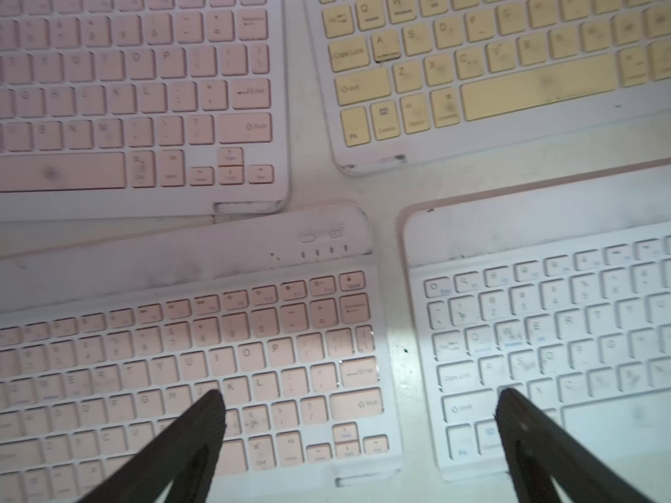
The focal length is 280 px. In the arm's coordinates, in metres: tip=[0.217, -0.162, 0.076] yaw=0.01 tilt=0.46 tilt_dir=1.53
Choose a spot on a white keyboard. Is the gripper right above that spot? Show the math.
White keyboard: pixel (121, 103)
Going straight down, the gripper lands at: (356, 341)
Offset right in the image ≈ -0.128 m
Offset up in the image ≈ 0.124 m
Image right, in the arm's axes = (cos(yaw), sin(yaw)) = (cos(0.01), sin(0.01)) = (1.000, 0.010)
Image up, in the arm's axes = (-sin(yaw), cos(yaw)) = (-0.010, 1.000)
Move = offset right × image right + offset up × image up = -0.128 × (1.000, 0.010) + 0.124 × (-0.010, 1.000) = (-0.129, 0.123) m
Target = tip + move = (0.217, -0.162) + (-0.129, 0.123) = (0.088, -0.039) m
Length of the move = √((-0.129)² + 0.123²) = 0.178 m
Lined up (within 0.02 m)? 0.178 ≥ 0.02, so no
